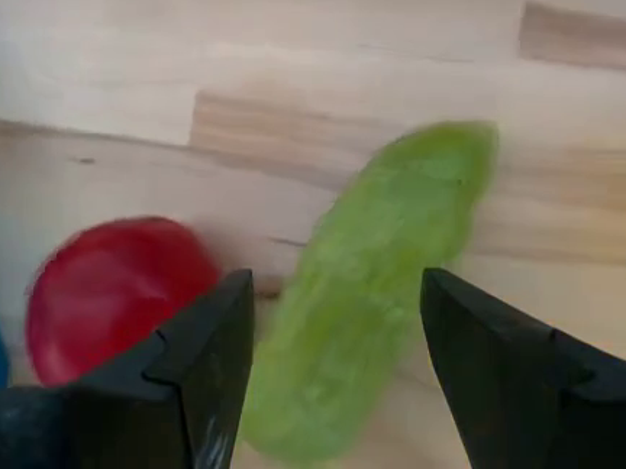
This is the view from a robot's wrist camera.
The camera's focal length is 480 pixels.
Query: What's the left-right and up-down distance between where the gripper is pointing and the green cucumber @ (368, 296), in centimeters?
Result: 1.4 to the right, 2.1 down
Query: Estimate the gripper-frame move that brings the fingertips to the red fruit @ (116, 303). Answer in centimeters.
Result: 6.4 to the left, 2.3 down, 3.1 forward
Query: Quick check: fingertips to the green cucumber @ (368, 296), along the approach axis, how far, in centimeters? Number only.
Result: 3.2
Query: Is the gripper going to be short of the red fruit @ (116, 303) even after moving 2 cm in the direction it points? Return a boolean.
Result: true
